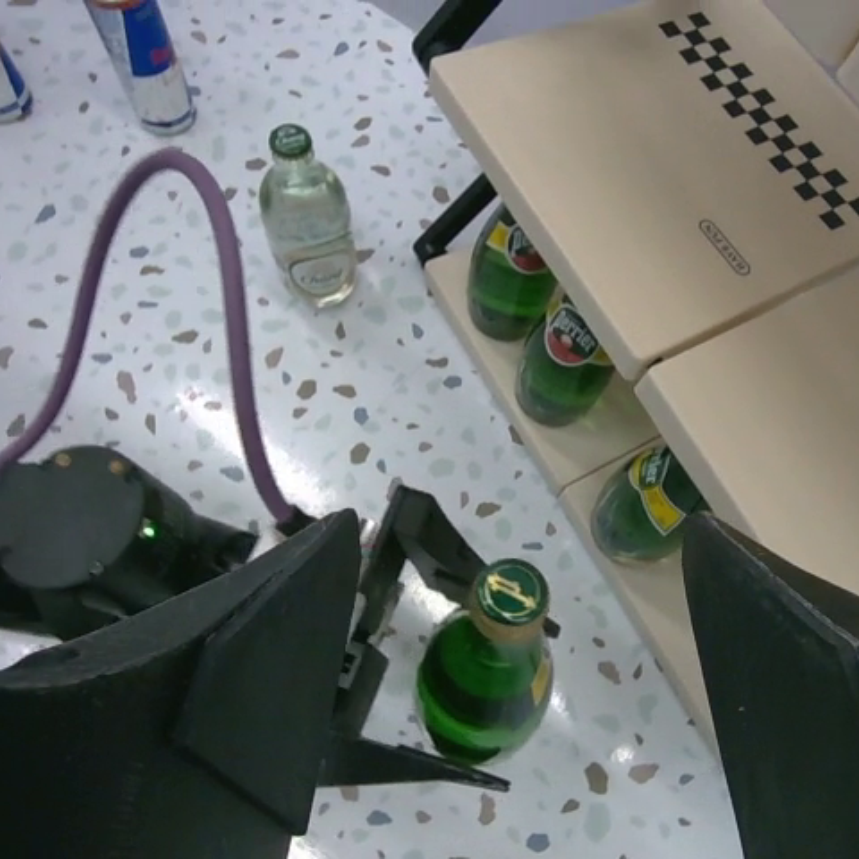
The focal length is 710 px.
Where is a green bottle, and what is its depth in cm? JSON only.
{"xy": [645, 505], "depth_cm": 43.8}
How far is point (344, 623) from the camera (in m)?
0.139
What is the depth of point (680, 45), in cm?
45.7
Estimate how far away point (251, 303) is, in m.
0.599
